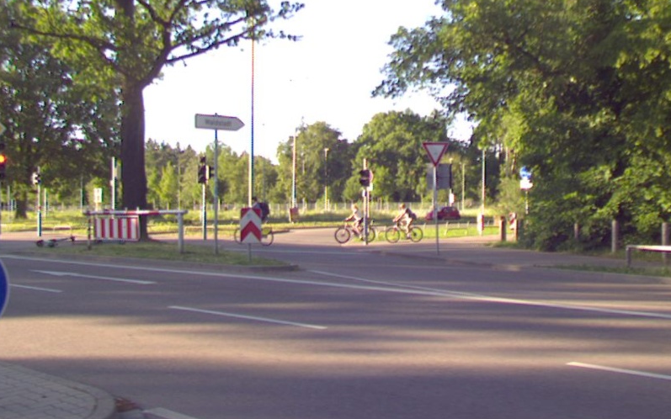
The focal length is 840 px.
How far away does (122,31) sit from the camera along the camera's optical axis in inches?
1062

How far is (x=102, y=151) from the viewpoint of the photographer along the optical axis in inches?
2753

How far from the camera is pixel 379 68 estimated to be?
28.2 m

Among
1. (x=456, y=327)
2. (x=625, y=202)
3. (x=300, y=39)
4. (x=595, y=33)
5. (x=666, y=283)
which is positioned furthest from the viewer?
(x=300, y=39)

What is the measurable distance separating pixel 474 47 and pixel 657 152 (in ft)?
18.3

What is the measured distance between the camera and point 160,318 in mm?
10721

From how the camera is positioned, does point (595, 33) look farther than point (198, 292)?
Yes

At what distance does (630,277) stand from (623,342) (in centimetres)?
850

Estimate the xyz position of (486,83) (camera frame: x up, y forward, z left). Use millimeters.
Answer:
(3924, 26862, -4836)

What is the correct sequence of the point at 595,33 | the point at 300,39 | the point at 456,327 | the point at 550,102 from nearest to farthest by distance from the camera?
the point at 456,327 → the point at 595,33 → the point at 550,102 → the point at 300,39

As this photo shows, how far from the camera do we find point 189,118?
19.8 metres

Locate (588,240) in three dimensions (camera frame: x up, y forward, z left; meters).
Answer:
(-0.85, 24.07, -7.25)

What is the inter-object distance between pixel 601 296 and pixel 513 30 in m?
10.5

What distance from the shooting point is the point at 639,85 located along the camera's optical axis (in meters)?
24.1

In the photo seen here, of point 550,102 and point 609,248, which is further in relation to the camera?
point 550,102

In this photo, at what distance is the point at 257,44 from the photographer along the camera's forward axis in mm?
32405

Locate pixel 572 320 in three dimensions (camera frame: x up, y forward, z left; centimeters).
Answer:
(-130, 1014, -286)

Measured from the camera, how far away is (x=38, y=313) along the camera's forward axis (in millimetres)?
11284

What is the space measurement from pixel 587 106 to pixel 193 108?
1313cm

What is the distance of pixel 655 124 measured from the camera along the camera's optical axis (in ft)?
71.8

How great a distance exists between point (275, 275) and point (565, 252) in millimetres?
10918

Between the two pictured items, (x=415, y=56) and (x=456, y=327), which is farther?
(x=415, y=56)

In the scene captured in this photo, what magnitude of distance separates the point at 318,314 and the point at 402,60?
16.8 metres
